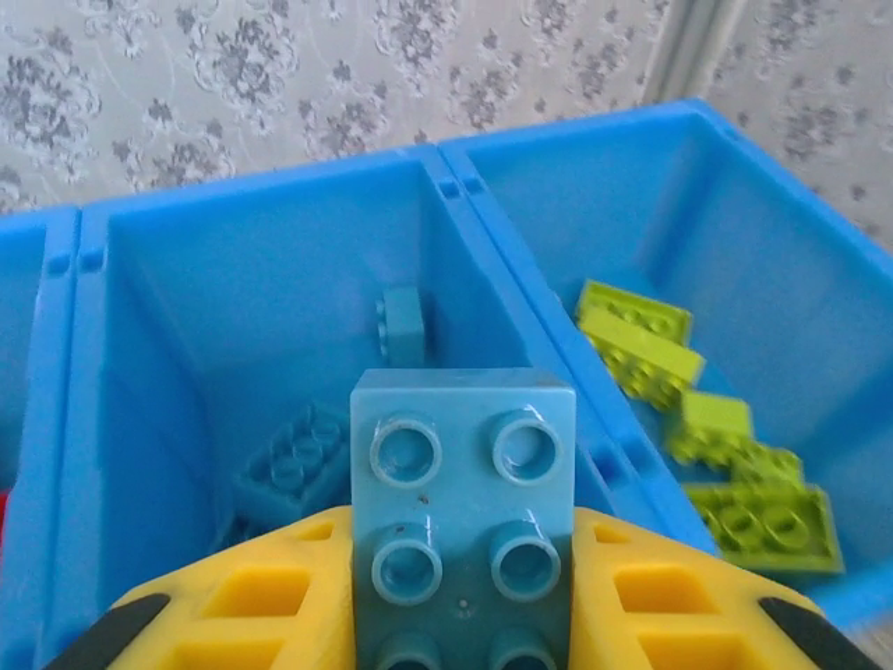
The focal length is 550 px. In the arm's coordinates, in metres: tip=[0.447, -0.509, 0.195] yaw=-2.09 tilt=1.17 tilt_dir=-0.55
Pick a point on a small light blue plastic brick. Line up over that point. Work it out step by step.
Small light blue plastic brick: pixel (463, 452)
Going straight down, the gripper lands at: (461, 541)
Gap right in the image ~ -0.001 m
Gap up in the image ~ 0.004 m
Image right, in the arm's axes = (cos(yaw), sin(yaw)) = (cos(-2.09), sin(-2.09)) = (-0.496, -0.868)
Image up, in the arm's axes = (-sin(yaw), cos(yaw)) = (0.868, -0.496)
Move = gap right * image right + gap up * image up = -0.001 * (-0.496, -0.868) + 0.004 * (0.868, -0.496) = (0.004, -0.001) m
New position = tip + move = (0.447, -0.509) + (0.004, -0.001) = (0.451, -0.510) m
Distance to move = sqrt(0.004**2 + (-0.001)**2) = 0.004 m
Lined up before the move (within 0.02 m)? 0.004 < 0.02, so yes
